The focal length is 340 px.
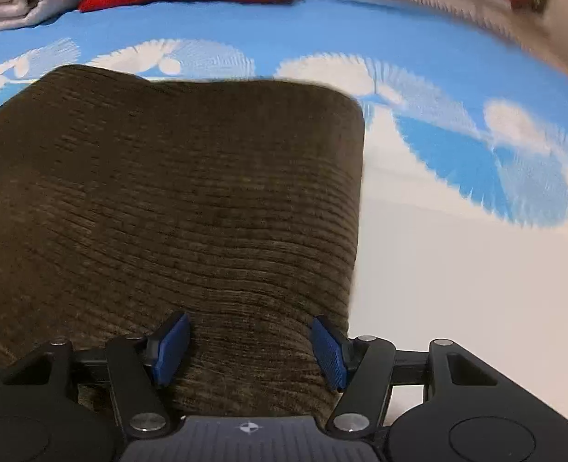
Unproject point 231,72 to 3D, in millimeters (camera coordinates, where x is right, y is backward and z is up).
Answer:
(-66, -420, 210)

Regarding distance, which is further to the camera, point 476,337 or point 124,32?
point 124,32

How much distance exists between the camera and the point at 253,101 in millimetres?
255

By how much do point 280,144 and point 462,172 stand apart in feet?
0.71

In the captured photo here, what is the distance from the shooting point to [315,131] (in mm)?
239

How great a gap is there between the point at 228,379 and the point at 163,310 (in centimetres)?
4.8

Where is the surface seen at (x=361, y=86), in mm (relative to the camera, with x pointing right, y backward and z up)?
(108, -431, 195)

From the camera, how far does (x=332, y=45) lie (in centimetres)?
52.4

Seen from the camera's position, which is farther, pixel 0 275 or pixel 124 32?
pixel 124 32

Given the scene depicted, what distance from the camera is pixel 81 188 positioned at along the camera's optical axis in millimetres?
202

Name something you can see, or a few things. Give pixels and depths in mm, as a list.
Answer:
- brown corduroy pants (171, 207): 201 mm

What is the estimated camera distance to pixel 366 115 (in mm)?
379

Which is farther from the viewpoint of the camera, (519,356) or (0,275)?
(519,356)

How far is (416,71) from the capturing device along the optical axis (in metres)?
0.50

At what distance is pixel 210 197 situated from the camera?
0.674ft

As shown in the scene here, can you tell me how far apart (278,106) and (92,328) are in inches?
7.84

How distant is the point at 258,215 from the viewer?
19.3cm

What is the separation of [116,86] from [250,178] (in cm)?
15.8
